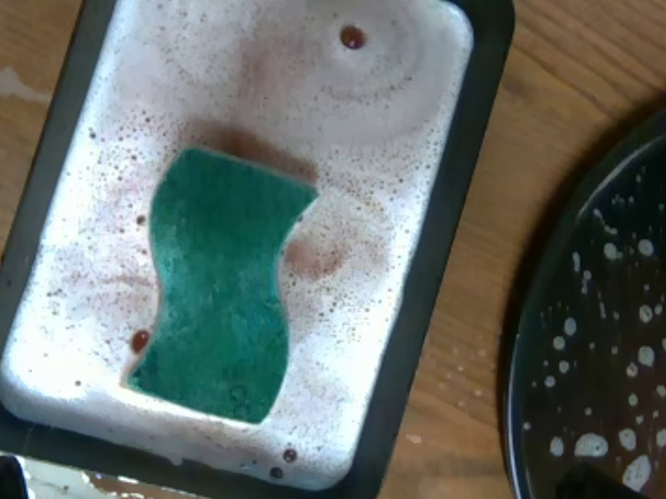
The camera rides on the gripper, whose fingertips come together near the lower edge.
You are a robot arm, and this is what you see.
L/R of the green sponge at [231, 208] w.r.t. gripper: Left
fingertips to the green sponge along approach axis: 19.1 centimeters
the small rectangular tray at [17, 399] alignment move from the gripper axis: Left 12.3 centimeters, then down 9.7 centimeters
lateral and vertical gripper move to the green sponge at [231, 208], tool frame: Left 2.7 centimeters, then down 2.1 centimeters
